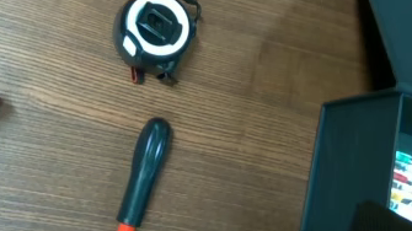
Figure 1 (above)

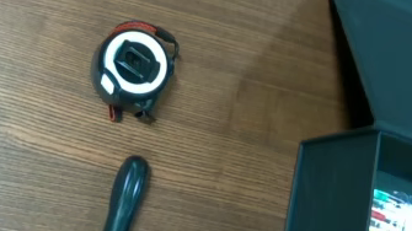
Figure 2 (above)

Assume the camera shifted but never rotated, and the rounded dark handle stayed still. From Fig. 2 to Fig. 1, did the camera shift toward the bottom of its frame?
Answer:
Yes
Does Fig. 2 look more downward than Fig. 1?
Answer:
No
